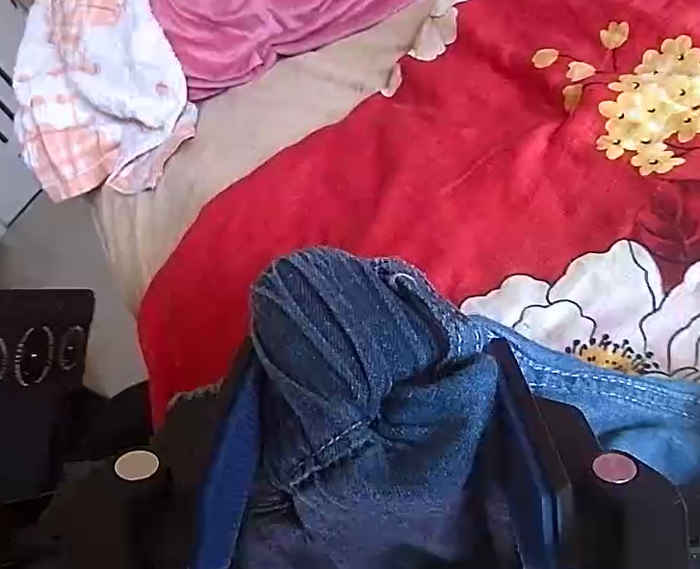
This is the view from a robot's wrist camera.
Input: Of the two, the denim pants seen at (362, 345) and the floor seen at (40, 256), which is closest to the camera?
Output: denim pants
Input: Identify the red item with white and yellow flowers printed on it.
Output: It is a floral blanket or bedspread.
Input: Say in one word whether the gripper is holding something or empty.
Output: Holding
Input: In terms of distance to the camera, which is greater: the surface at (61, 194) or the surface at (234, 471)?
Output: surface at (61, 194)
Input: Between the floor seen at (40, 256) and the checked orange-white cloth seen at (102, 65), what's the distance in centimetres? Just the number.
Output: 177.4
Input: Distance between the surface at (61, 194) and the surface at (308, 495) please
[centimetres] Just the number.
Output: 62.1
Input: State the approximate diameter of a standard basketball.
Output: About 24 centimetres
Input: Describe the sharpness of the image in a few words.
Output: Slightly soft and grainy
